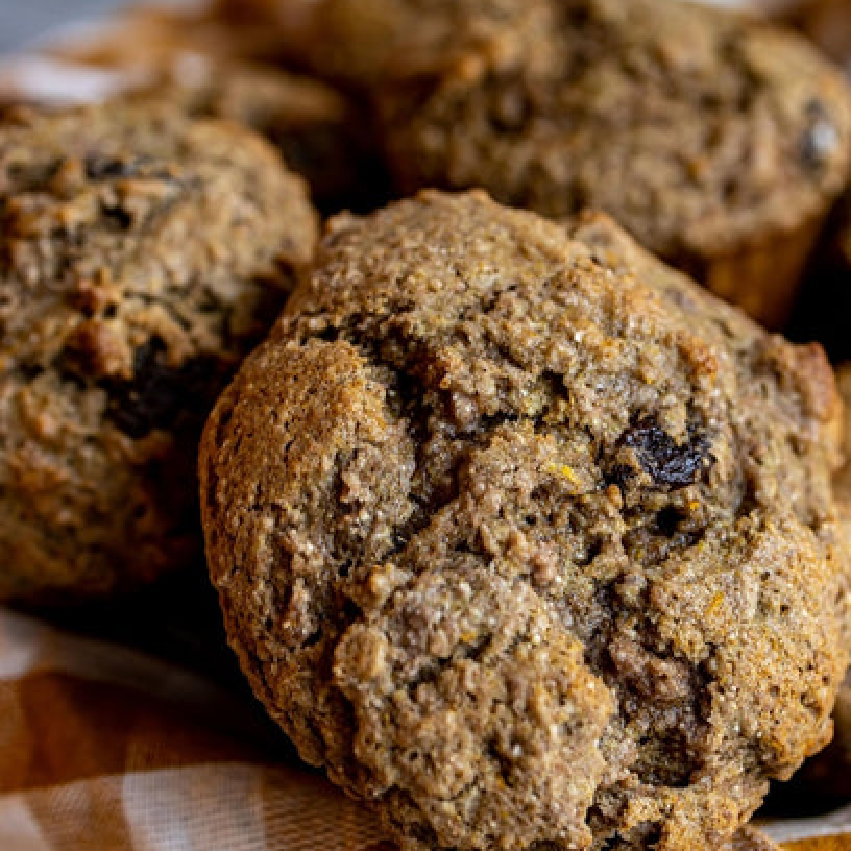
Q1. The raisin at (159, 391) — depth (mm)? A rough figure will do.
A1. About 218mm.

Q2. Quick sanity check: the spot at (816, 731) more than 130mm out from the camera?
A2. yes

Q3. How much distance lies between the spot at (80, 635) and the raisin at (159, 391), point to point (mm)? A rough figure will do.
A3. Roughly 42mm in a straight line.

Q4. What is the depth value of the spot at (849, 478) (mm)? A rough figure will do.
A4. I'd say 239mm.

Q5. How much distance lies between the spot at (816, 731) and the spot at (849, 478), point to point (mm)? A rough figure will do.
A5. That's roughly 48mm.

Q6. Report the depth value at the spot at (80, 635). Use mm. A rough figure will do.
A6. Roughly 241mm from the viewpoint.

Q7. how far away is the spot at (126, 530) from the camera in this shot
Use mm. A rough figure will do.
A7. 220mm from the camera.

